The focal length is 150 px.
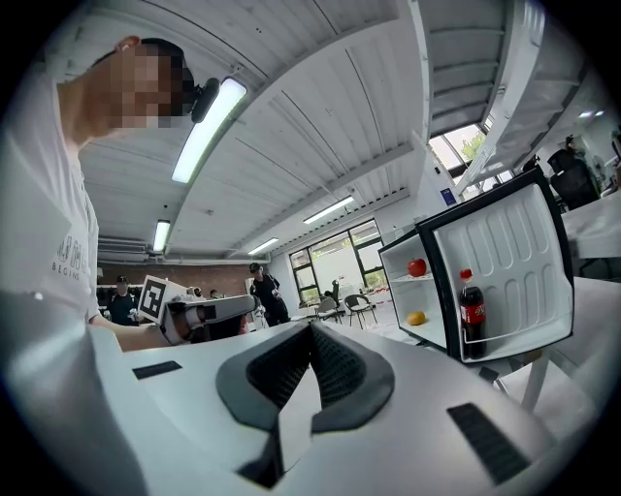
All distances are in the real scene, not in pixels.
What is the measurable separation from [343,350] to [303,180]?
268.8 centimetres

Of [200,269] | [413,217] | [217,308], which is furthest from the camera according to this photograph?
[200,269]

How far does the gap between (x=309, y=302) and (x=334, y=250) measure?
1.78m

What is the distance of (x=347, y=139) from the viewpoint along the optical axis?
5.808 feet

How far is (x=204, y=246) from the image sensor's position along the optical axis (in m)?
3.52

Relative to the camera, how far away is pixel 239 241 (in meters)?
4.03

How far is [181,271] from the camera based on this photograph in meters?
3.38

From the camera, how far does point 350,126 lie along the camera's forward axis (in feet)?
5.09

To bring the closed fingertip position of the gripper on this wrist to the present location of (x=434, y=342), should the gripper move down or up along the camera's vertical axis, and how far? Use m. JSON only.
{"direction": "down", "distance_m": 0.298}

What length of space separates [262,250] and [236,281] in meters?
1.34

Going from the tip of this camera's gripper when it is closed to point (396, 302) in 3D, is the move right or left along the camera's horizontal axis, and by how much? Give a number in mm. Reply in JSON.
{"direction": "right", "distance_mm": 460}

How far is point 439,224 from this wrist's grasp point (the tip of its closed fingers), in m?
0.43

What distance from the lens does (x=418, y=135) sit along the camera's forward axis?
0.76m

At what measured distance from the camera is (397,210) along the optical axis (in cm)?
358.5

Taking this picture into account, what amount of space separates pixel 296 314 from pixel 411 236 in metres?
4.51

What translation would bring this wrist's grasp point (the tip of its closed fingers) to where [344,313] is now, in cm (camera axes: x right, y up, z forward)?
(93.4, -168.7, 359.0)

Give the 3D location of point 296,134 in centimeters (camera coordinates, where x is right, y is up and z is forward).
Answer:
(-17.2, 141.5, 153.3)

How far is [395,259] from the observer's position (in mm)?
730

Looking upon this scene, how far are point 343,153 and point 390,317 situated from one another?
3.25m

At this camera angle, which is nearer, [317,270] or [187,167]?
[187,167]

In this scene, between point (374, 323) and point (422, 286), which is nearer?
point (422, 286)

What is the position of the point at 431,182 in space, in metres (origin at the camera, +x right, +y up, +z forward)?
(3.246, 1.782, 3.085)

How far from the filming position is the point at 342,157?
2097 mm

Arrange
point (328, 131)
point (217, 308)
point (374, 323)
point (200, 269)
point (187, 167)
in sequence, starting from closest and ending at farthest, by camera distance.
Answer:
point (217, 308)
point (187, 167)
point (328, 131)
point (374, 323)
point (200, 269)

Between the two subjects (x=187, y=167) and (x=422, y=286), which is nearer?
(x=422, y=286)

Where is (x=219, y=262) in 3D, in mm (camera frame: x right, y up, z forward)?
(-2795, -412, 4101)

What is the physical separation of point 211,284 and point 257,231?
7.433ft
